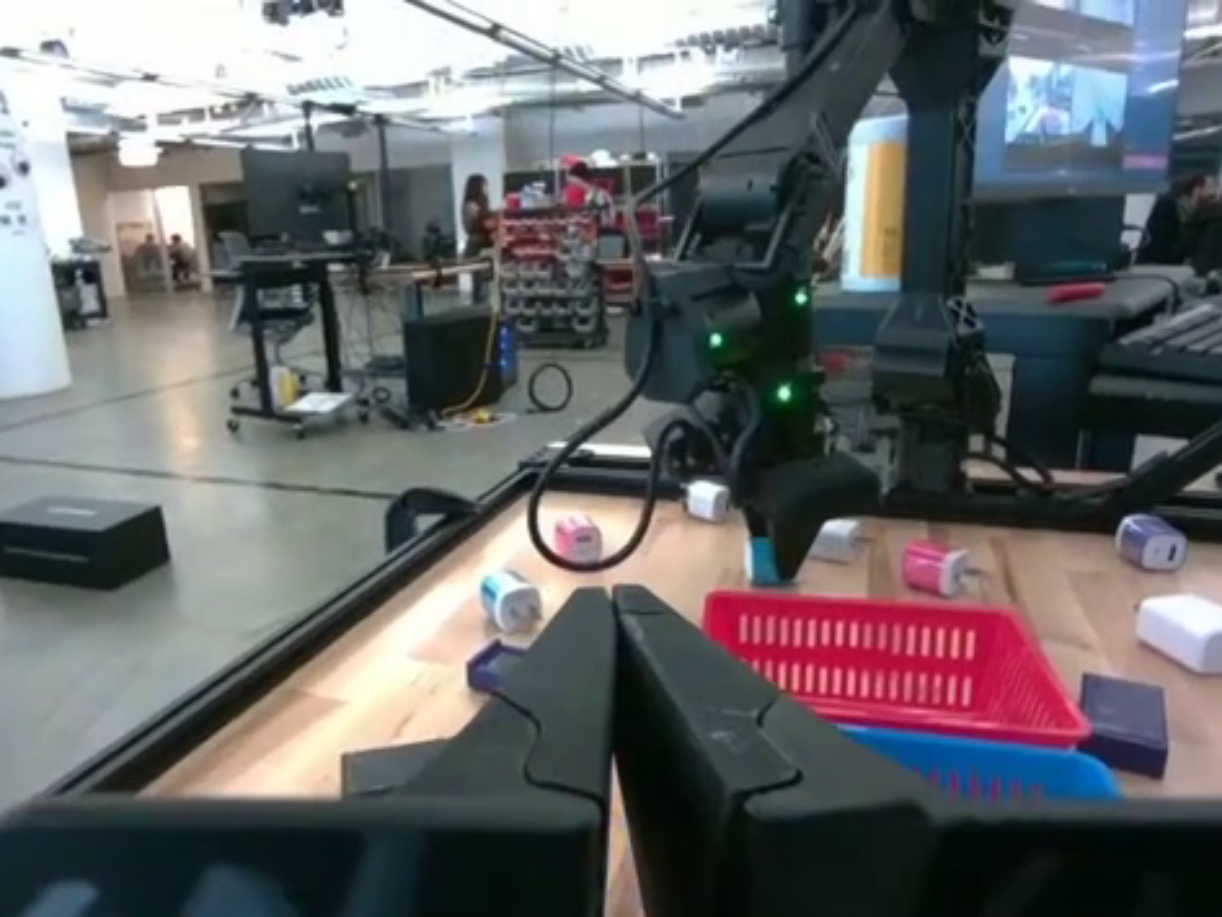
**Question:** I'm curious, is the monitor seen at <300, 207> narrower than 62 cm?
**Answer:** Yes

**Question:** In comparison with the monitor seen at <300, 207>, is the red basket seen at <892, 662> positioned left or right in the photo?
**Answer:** right

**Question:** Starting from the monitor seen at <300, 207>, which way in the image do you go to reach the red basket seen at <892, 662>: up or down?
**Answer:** down

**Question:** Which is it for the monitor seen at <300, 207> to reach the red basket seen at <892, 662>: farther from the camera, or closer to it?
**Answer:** closer

